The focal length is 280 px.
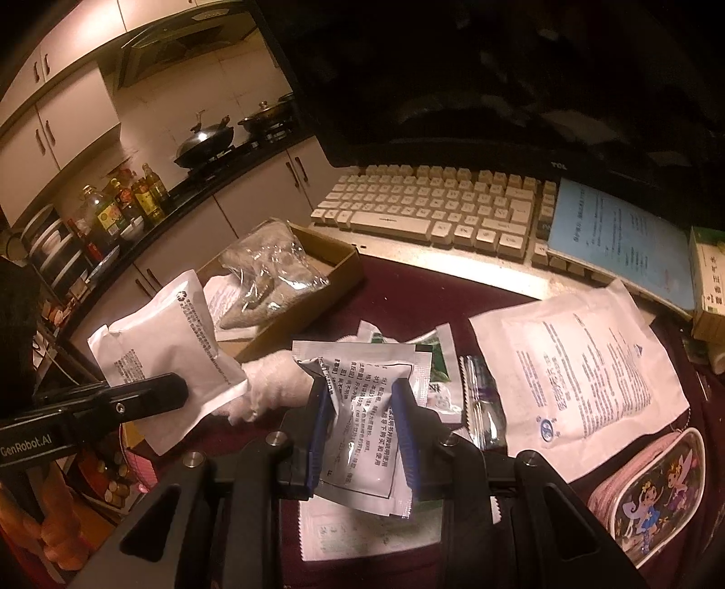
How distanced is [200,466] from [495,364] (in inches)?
5.93

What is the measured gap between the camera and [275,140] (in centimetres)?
110.8

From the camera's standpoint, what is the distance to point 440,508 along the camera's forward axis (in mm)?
126

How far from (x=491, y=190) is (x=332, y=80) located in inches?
10.20

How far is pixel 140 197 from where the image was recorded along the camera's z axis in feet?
2.84

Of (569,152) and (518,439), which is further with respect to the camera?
(569,152)

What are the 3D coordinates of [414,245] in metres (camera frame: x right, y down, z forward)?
(0.061, -0.070, 0.288)

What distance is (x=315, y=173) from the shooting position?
1.18m

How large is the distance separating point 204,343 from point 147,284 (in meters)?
0.93

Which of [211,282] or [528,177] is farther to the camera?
[211,282]

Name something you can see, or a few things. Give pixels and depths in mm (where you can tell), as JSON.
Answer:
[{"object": "pink cartoon pencil case", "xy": [652, 489]}, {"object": "large white printed pouch", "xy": [584, 367], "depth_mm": 116}, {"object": "tray", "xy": [326, 299], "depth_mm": 260}]

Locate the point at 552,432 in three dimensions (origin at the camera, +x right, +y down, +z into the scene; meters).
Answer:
(0.100, 0.063, 0.108)

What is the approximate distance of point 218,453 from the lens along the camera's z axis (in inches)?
7.52

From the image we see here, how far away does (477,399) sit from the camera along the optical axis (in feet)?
0.53

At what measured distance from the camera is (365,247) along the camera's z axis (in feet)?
1.04

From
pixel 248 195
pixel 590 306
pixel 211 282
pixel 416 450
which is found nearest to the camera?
pixel 416 450

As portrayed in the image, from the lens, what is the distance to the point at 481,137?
250 millimetres

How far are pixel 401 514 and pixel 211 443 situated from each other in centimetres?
18.2
